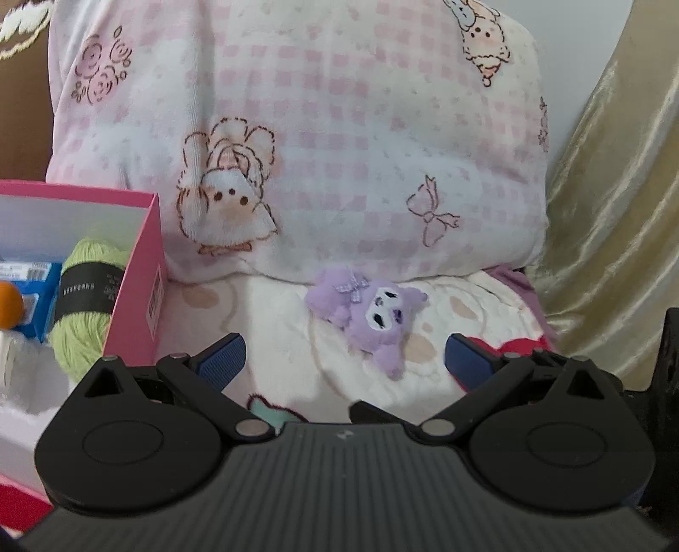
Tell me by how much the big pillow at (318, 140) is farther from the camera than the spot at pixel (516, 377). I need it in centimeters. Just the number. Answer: 20.0
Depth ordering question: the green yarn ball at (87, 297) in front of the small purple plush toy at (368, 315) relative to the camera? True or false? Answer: True
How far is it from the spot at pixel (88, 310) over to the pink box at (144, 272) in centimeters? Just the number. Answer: 4.8
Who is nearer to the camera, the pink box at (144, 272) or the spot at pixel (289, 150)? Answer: pink box at (144, 272)
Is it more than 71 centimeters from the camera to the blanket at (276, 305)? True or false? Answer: False
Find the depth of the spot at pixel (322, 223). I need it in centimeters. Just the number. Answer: 29.5
